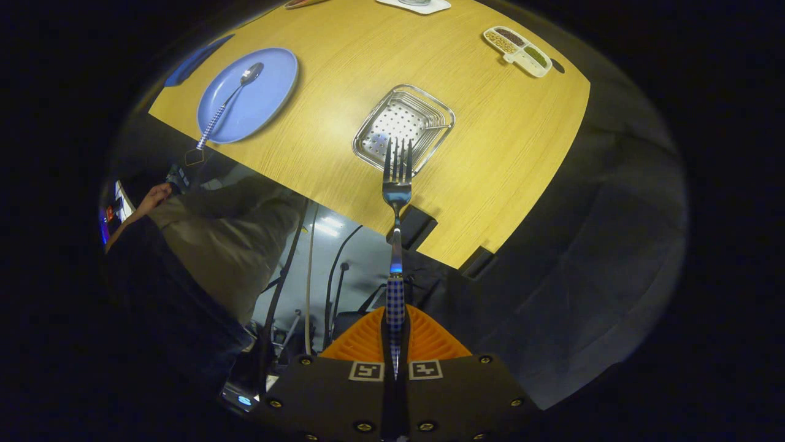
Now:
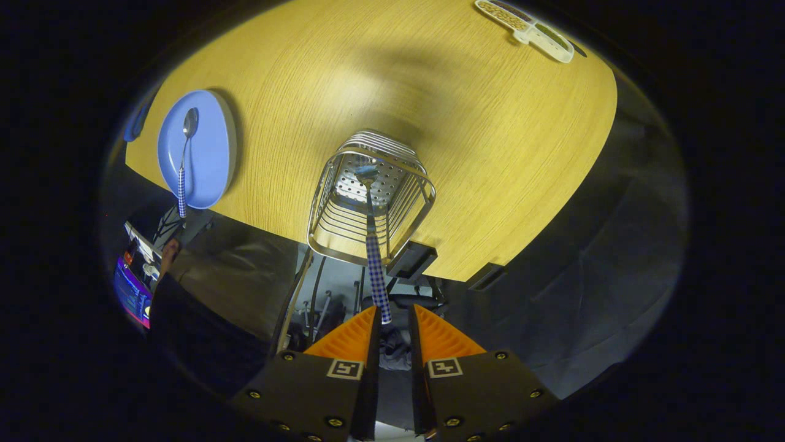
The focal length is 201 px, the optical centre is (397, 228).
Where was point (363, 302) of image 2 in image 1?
[336, 320]
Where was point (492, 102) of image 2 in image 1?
[485, 103]
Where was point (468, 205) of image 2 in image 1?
[465, 178]
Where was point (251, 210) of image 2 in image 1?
[270, 155]
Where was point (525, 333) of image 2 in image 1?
[512, 341]
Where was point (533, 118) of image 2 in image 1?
[514, 117]
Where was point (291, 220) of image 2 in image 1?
[308, 171]
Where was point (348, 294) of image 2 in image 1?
[318, 315]
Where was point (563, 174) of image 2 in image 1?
[538, 164]
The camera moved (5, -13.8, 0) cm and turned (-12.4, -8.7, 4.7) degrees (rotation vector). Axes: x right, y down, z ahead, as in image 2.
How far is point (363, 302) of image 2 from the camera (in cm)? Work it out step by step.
Same point in image 1: (336, 320)
Lens distortion: too large to triangulate
Estimated depth ≈ 108.6 cm
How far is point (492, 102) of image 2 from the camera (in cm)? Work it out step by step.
Same point in image 1: (485, 103)
Lens distortion: too large to triangulate
Estimated depth ≈ 17.1 cm
